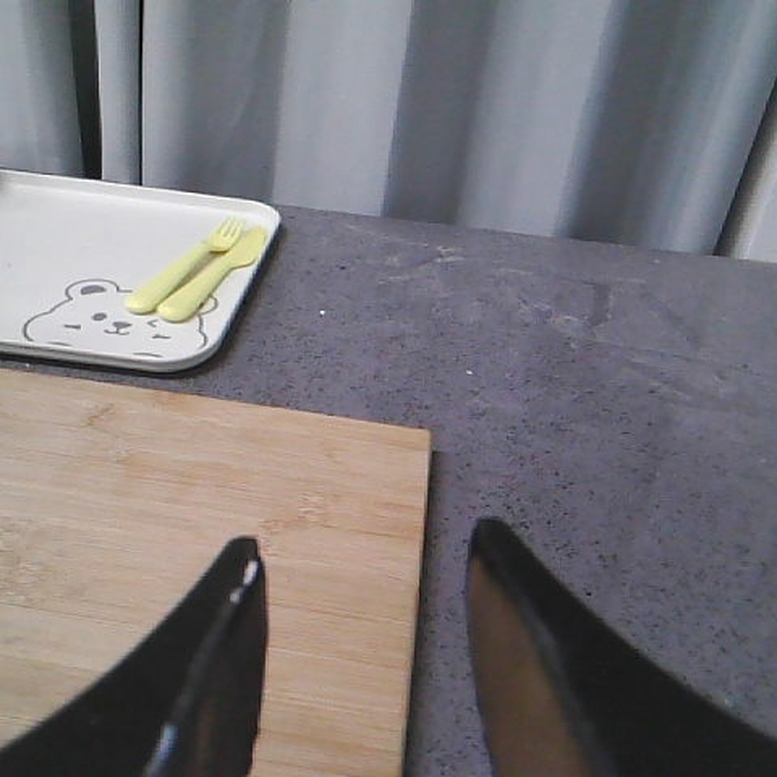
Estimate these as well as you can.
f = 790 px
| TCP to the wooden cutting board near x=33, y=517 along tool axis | 208 mm. |
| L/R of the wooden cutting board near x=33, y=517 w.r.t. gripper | Left. |
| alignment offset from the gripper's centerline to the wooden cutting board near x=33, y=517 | Left: 147 mm, down: 113 mm. |
